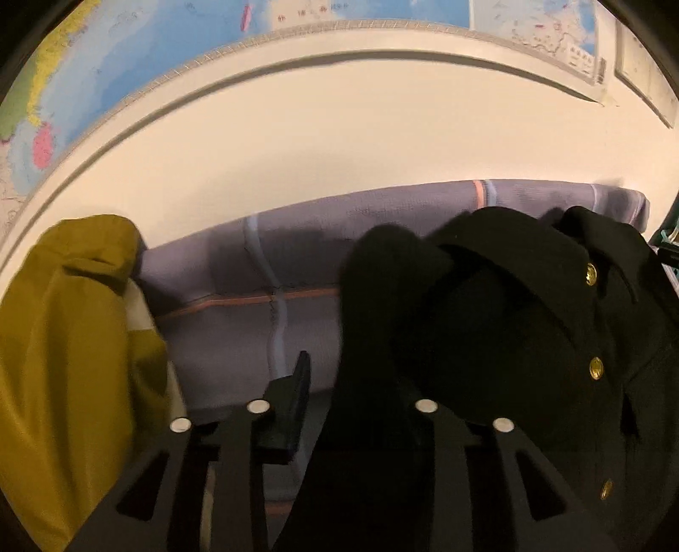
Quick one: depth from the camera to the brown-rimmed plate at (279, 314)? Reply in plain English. I don't see a brown-rimmed plate.
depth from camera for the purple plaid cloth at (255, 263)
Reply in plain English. Relative to the camera, the purple plaid cloth at (255, 263) sits at a depth of 16.5 cm.
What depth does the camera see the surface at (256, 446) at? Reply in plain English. Along the camera's viewing axis, the surface at (256, 446) is 6.2 cm out.
